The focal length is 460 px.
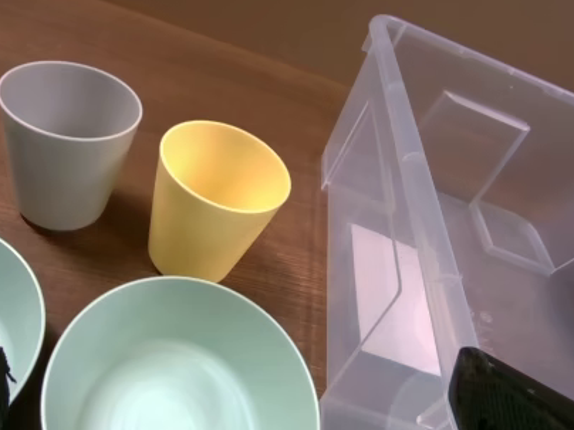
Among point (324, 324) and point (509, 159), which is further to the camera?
point (509, 159)

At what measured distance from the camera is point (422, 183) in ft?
0.764

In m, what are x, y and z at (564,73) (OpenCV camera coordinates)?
(0.354, -0.183, 0.629)

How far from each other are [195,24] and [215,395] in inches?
18.31

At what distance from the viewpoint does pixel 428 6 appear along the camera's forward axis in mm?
563

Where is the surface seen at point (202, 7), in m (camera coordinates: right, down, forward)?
(-0.103, -0.252, 0.546)

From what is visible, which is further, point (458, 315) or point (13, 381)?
point (13, 381)

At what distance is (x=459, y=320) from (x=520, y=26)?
1.778 feet

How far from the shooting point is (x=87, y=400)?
21.1 cm

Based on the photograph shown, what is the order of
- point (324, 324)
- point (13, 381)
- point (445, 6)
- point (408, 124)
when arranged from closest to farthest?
point (13, 381)
point (408, 124)
point (324, 324)
point (445, 6)

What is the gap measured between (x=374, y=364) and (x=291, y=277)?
102 mm

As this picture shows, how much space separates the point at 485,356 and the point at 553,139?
0.438 meters

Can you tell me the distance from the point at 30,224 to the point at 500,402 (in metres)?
0.272

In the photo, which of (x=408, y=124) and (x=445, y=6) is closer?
(x=408, y=124)

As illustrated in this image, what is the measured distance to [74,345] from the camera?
19.1 cm

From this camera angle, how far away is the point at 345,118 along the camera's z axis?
412mm

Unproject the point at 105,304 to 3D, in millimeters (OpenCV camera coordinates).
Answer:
(-83, 41, 204)

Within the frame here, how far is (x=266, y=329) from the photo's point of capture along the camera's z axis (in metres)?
0.237

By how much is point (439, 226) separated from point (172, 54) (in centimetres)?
39.5

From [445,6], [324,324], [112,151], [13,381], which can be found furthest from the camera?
[445,6]

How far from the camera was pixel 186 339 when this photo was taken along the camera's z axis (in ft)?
0.815

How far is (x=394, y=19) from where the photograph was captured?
1.314ft

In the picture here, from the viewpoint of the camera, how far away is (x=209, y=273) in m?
0.278
